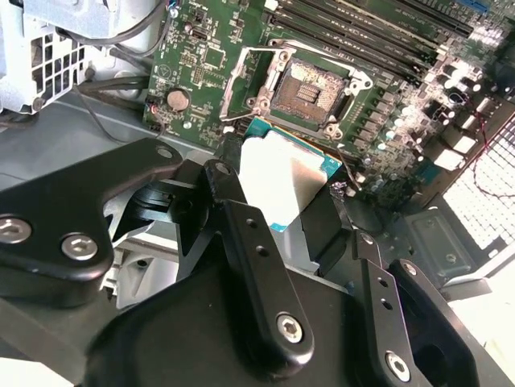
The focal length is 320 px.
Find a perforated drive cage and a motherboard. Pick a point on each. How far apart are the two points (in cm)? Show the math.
Perforated drive cage: pixel (487, 215), depth ≈ 26.8 cm
Motherboard: pixel (394, 85), depth ≈ 29.2 cm
Difference in the image plane ≈ 13.7 cm
Depth difference = 29.2 - 26.8 = 2.4 cm
Straight-line distance = √(difference in the image plane² + depth difference²) = √(13.7² + 2.4²) = 13.9 cm
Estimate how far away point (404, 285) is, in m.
0.105
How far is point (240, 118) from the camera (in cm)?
31.4
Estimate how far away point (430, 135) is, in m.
0.319
